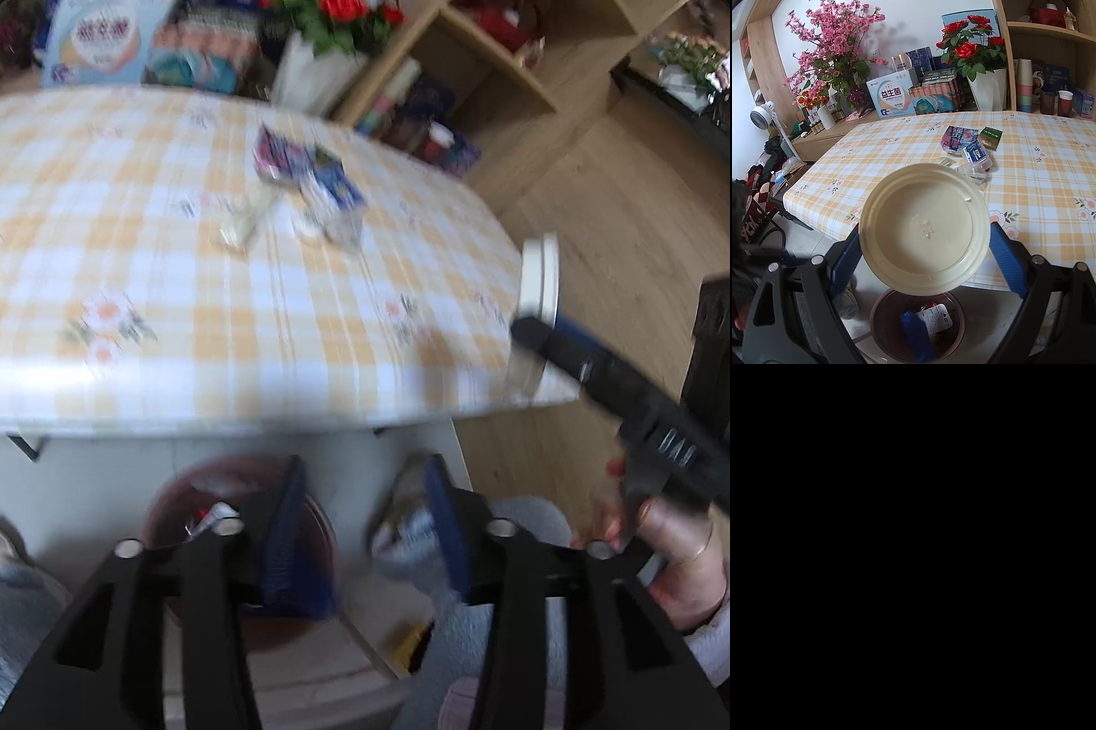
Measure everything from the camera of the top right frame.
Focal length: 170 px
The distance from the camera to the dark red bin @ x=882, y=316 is 40 cm.
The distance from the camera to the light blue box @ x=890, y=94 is 82 cm.
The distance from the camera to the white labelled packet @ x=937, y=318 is 46 cm.
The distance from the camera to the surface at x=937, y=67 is 77 cm.
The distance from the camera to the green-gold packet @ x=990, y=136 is 42 cm.
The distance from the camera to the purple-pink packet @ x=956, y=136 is 44 cm.
